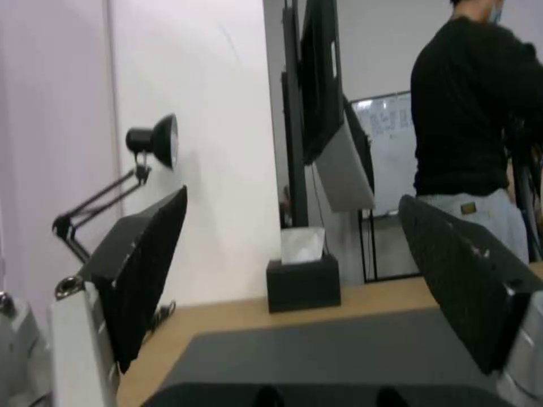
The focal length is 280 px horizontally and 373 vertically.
Give me the range from the camera to the spot at 359,191. Give it in mm.
Answer:
1997 millimeters.
Determine the distance from the spot at 159,158 to the spot at 200,113. Give it in mm.
Answer:
226 millimeters.
Is the spot at 360,215 out past 1000 millimeters from the camera? True or false?
Answer:
True.
Please tell me the depth of the spot at 159,158 as seen from the camera. Give it in mm.
Answer:
768 millimeters.
Of the two, the spot at 482,172 and the spot at 157,178, which one is farther back?
Answer:
The spot at 482,172.
The spot at 112,90 is less than 2000 millimeters from camera, true? True or false?
Answer:
True.
Say the depth of the spot at 200,113. Give it in mm.
Answer:
934 millimeters.
